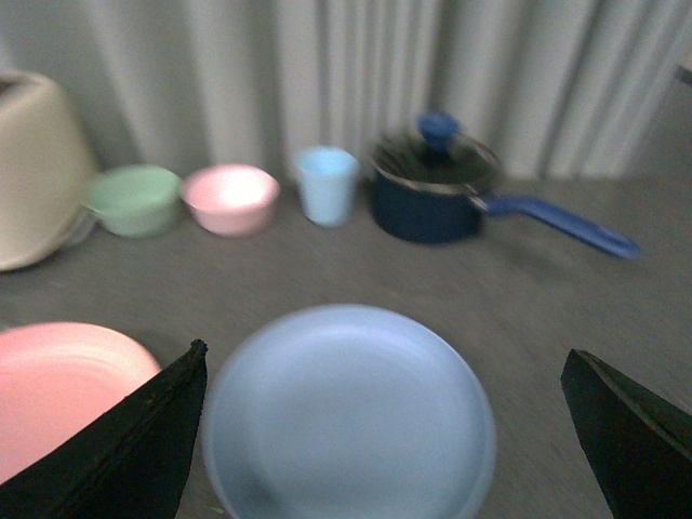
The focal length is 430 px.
Do we move right or left to line up with the pink plate at (66, 372)? Tell me briefly. Confirmed: left.
What's the approach distance from the fingertips to the pink plate at (66, 372), in centimeters? Tell me briefly. Around 20.4 centimetres to go.
